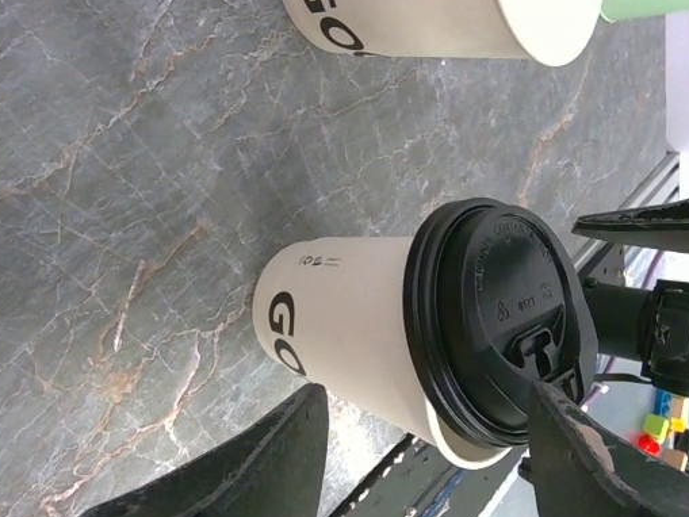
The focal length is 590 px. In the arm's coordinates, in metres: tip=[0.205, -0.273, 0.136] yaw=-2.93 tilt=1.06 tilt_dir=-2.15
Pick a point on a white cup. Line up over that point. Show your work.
White cup: at (536, 27)
Spot straight below the gripper: (166, 326)
Offset right in the picture ≈ 0.081 m
Offset up in the picture ≈ 0.103 m
Picture right, in the arm's axes = (cos(yaw), sin(yaw)) = (cos(-2.93), sin(-2.93)) = (-0.978, -0.210)
Picture up, in the arm's axes = (-sin(yaw), cos(yaw)) = (0.210, -0.978)
Move = offset right · picture right + offset up · picture up = 0.081 · (-0.978, -0.210) + 0.103 · (0.210, -0.978) = (-0.058, -0.118) m
New position = tip + move = (0.205, -0.273) + (-0.058, -0.118) = (0.147, -0.391) m
Distance to move = √((-0.058)² + (-0.118)²) = 0.131 m
Lined up already (within 0.02 m)? 0.131 ≥ 0.02, so no
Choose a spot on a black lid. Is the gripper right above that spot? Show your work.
Black lid: at (497, 318)
Spot straight below the gripper: (166, 326)
Offset right in the picture ≈ 0.052 m
Offset up in the picture ≈ 0.008 m
Picture right, in the arm's axes = (cos(yaw), sin(yaw)) = (cos(-2.93), sin(-2.93)) = (-0.978, -0.210)
Picture up, in the arm's axes = (-sin(yaw), cos(yaw)) = (0.210, -0.978)
Move = offset right · picture right + offset up · picture up = 0.052 · (-0.978, -0.210) + 0.008 · (0.210, -0.978) = (-0.049, -0.019) m
New position = tip + move = (0.205, -0.273) + (-0.049, -0.019) = (0.156, -0.292) m
Distance to move = √((-0.049)² + (-0.019)²) = 0.053 m
Lined up (within 0.02 m)? 0.053 ≥ 0.02, so no
